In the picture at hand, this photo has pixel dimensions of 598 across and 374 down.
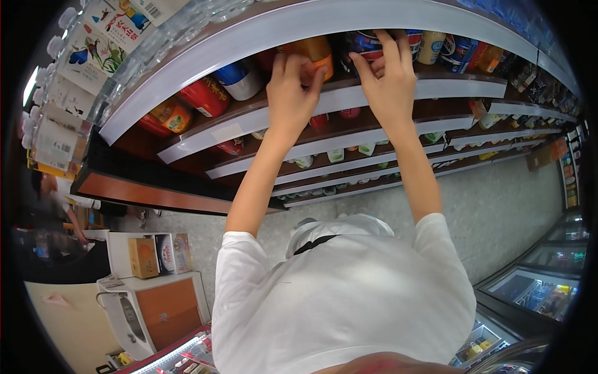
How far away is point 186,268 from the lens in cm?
142.8

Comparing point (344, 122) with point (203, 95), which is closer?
point (203, 95)

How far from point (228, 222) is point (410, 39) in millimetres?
442

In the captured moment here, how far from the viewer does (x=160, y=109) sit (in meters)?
0.269

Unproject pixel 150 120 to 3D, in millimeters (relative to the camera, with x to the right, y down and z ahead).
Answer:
(-316, -134, 294)

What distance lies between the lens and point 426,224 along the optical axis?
288 millimetres

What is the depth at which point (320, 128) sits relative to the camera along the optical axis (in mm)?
501

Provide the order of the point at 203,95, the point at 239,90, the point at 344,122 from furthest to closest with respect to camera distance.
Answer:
the point at 344,122 > the point at 239,90 > the point at 203,95

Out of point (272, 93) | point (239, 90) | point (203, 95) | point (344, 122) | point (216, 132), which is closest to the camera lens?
point (272, 93)

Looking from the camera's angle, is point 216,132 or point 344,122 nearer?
point 216,132

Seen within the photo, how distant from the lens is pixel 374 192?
137.2cm

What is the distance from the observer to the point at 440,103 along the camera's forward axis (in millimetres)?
414

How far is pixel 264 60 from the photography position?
276 millimetres

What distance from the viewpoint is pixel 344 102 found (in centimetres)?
30.8

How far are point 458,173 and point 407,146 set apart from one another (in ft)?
4.418

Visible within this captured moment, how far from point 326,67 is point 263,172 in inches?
7.40

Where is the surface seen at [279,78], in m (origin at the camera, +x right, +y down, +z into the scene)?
(-0.028, -0.139, 0.222)

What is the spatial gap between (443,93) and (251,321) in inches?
19.94

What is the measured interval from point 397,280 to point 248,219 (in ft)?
0.847

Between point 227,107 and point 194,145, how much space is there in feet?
0.375

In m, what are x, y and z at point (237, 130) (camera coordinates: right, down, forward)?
(-0.122, -0.104, 0.343)

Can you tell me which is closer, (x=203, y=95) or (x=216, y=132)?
(x=203, y=95)

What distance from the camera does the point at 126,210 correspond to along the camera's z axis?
1454 mm
